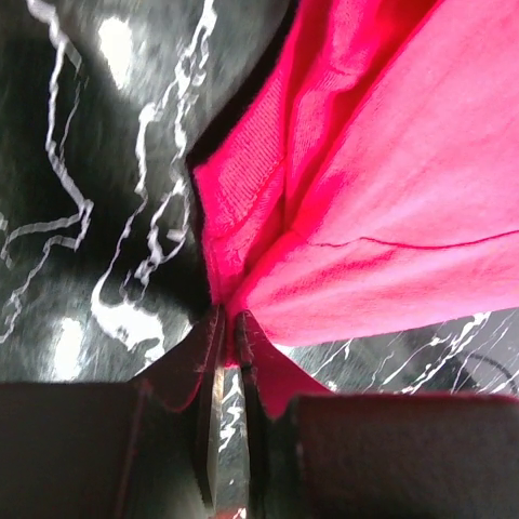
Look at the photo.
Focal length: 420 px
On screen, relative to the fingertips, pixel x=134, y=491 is lower.
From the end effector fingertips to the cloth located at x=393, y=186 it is 7.2 centimeters.
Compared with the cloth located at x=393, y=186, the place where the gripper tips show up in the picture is lower.
